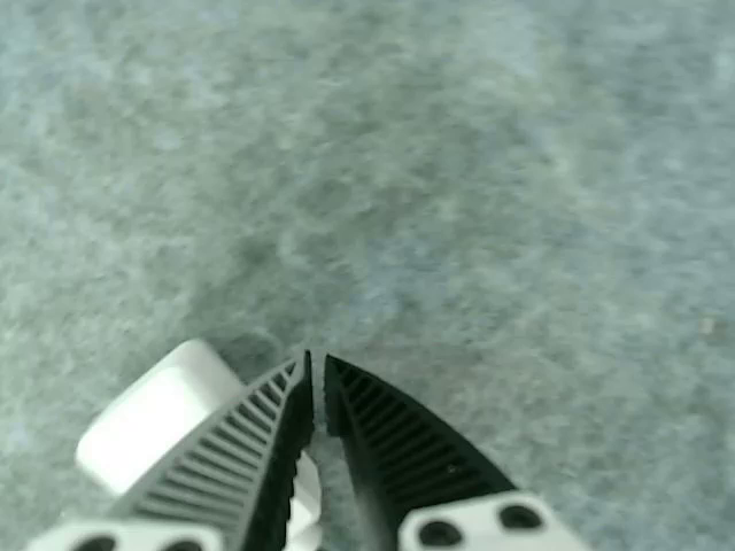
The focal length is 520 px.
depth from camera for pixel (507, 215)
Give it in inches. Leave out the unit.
5.2
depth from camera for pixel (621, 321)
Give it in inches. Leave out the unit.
5.4
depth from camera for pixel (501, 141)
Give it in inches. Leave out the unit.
5.1
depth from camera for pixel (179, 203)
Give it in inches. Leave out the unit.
4.9
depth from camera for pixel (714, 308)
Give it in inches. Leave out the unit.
5.4
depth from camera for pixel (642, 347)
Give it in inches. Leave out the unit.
5.4
